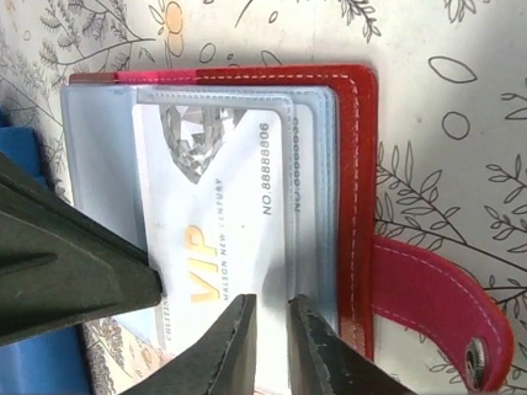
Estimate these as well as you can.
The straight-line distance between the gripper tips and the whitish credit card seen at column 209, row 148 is five centimetres.
